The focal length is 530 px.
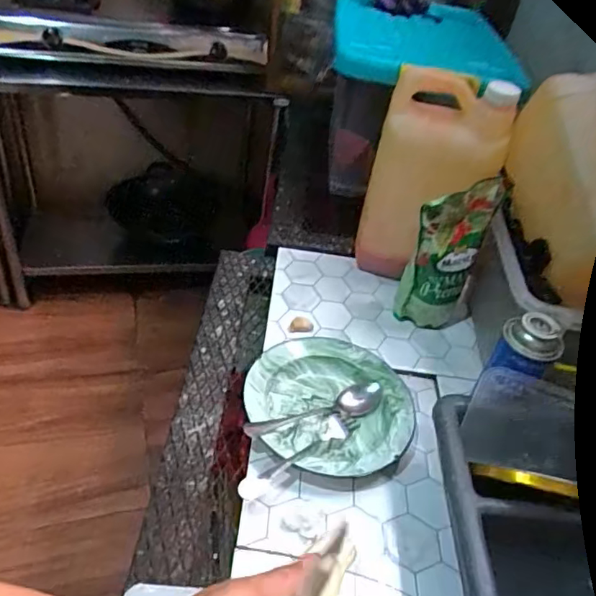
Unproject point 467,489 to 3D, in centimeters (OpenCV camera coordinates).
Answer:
(16.1, 18.3, 50.9)

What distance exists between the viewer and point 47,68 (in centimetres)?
132.6

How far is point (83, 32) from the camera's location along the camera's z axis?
1.409m

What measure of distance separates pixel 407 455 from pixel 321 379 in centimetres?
15.2

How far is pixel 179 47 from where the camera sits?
1.483 m

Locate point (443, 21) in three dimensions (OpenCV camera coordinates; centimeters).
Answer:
(33.2, -63.3, 122.4)

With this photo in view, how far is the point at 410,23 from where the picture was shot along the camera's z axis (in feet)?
4.285

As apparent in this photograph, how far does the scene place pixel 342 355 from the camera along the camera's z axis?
74.7cm

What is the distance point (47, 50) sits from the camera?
1318mm

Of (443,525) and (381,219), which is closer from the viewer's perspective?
(443,525)

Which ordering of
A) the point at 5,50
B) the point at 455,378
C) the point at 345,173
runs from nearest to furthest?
the point at 455,378 < the point at 345,173 < the point at 5,50

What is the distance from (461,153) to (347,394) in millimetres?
391

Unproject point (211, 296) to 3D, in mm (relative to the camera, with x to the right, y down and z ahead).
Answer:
(-134, -3, 832)

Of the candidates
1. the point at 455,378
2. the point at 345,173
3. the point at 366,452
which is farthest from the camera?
the point at 345,173

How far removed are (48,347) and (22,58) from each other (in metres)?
0.843

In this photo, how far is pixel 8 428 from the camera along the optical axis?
1.464m

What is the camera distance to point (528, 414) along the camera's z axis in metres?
0.609

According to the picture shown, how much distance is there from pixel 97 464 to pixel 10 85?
38.69 inches

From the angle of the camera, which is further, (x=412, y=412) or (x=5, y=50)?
(x=5, y=50)

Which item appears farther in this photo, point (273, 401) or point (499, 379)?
point (273, 401)

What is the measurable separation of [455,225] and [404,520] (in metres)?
0.392

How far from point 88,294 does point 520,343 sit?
1572 mm

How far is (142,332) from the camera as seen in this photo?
1770mm
